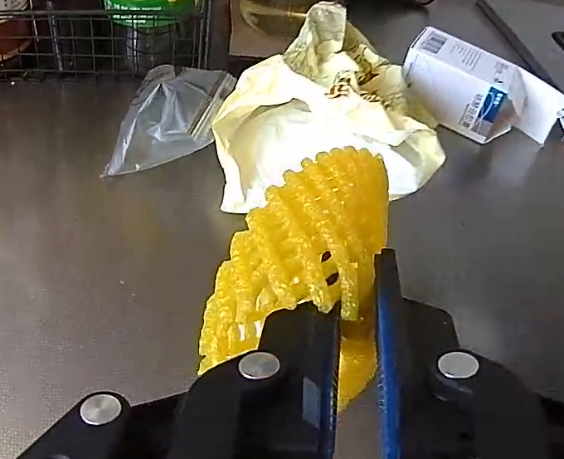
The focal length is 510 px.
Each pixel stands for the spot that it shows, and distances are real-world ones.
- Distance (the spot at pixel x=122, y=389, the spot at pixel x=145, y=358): 0.017 m
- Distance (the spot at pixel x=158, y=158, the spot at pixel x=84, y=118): 0.067 m
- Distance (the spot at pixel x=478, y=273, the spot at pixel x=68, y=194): 0.218 m
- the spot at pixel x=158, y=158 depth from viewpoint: 0.264 m
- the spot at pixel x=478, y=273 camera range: 0.253 m
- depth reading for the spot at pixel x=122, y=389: 0.194 m
